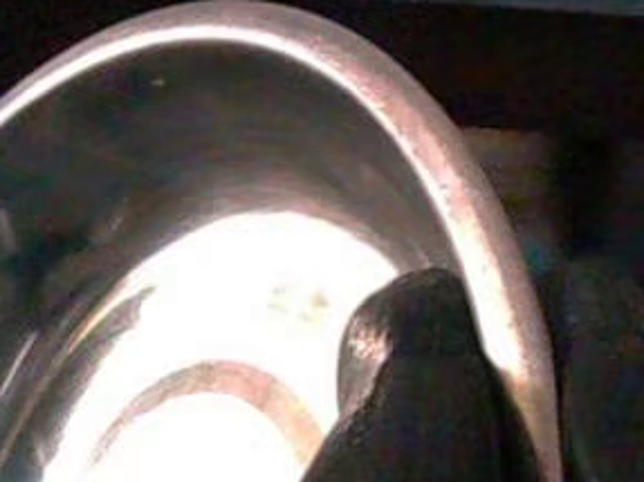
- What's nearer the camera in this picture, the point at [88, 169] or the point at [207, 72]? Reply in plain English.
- The point at [207, 72] is closer to the camera.
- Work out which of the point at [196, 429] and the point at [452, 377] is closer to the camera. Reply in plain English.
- The point at [452, 377] is in front.
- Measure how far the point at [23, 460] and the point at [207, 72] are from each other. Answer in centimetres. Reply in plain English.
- Estimated: 8.7 cm.
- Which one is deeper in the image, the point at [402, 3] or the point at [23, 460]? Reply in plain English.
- It would be the point at [402, 3].
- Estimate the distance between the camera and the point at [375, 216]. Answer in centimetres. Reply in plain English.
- Around 12.9 cm.
